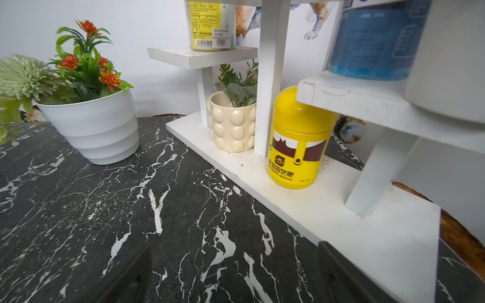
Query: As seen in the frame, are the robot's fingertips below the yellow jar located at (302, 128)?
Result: yes
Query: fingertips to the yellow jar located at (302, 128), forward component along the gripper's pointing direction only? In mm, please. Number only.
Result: 122
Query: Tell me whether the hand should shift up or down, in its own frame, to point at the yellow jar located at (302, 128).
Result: up
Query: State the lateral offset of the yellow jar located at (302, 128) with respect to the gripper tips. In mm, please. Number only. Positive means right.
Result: 69
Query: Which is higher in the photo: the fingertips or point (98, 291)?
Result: the fingertips
